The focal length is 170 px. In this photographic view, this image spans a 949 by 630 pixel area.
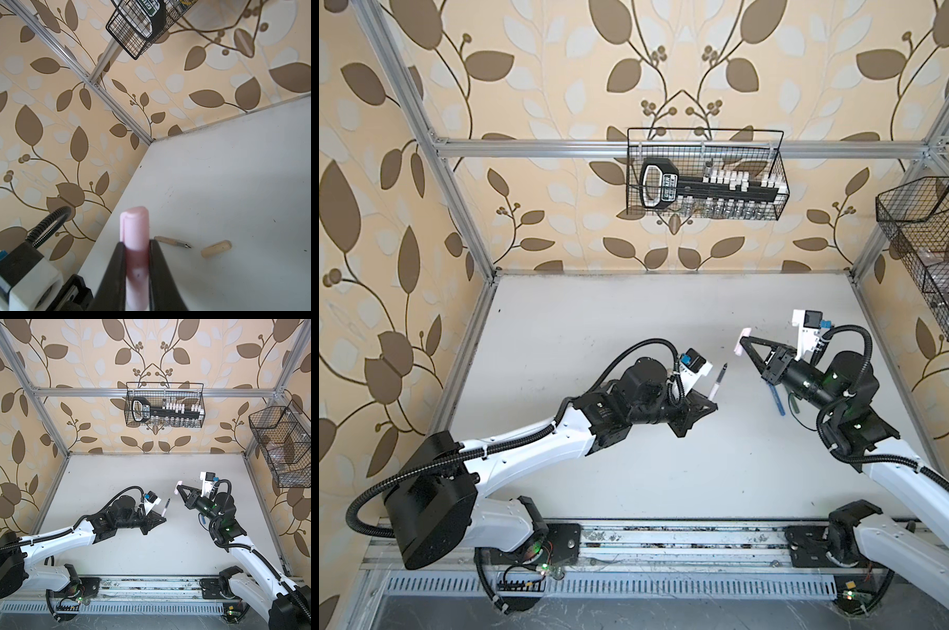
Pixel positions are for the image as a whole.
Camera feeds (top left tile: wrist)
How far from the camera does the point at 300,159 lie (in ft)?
1.192

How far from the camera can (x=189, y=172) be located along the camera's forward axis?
56.5cm

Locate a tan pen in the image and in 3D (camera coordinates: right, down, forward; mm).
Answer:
(171, 242), at (36, 195, 433)

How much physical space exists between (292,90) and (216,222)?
36.7 cm

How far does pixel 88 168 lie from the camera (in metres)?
0.786

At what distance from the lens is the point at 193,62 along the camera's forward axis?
0.531m

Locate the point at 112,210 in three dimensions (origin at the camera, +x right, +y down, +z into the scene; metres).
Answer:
(-0.213, 0.252, 0.838)

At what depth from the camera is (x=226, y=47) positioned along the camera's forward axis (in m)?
0.462

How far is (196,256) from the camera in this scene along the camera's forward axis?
37.8 centimetres

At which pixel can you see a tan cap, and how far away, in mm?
[215,248], 353 mm

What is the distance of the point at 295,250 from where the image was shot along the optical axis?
0.284 m

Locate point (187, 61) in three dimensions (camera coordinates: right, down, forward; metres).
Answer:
(0.094, -0.267, 0.535)

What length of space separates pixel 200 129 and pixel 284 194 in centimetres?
36.9

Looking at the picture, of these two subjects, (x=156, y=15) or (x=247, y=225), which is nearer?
(x=156, y=15)

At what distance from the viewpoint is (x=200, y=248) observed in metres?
0.385

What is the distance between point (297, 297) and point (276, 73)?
434 mm

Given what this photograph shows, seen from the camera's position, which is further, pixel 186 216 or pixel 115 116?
pixel 115 116

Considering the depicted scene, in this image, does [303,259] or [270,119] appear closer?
[303,259]

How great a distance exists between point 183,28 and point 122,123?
536mm
